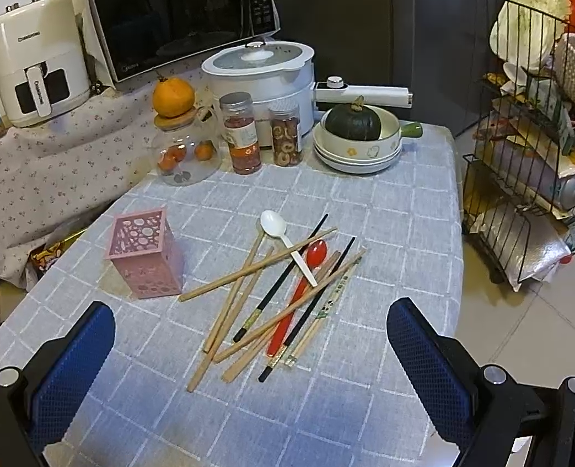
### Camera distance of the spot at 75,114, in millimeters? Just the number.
644

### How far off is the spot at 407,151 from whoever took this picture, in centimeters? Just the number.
64.3

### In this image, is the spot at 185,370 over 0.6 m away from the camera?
No

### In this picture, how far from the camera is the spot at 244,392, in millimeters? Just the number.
345

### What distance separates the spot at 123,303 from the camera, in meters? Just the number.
0.435

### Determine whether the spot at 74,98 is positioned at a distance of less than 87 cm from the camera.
Yes

